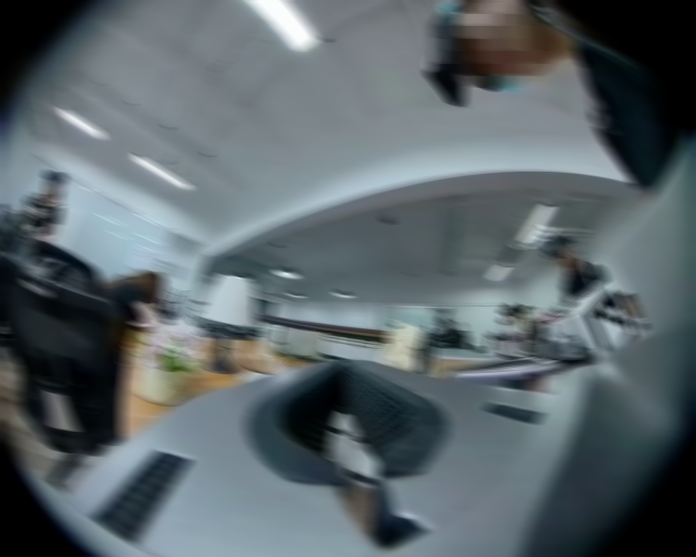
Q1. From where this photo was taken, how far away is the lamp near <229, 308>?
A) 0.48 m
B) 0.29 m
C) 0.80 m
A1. A

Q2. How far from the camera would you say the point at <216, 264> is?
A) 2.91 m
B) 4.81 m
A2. B

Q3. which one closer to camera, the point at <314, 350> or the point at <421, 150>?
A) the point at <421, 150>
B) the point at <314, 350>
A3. B

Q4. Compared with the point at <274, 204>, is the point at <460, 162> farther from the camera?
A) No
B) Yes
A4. A

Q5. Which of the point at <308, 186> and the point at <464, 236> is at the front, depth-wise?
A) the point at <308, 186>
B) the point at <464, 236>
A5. A

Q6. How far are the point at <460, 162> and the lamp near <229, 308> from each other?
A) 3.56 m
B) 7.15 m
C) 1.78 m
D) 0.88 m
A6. C

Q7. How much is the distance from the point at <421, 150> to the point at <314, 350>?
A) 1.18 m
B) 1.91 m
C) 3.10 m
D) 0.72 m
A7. B

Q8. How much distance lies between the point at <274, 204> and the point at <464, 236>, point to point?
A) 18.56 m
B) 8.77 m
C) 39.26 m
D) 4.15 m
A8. D

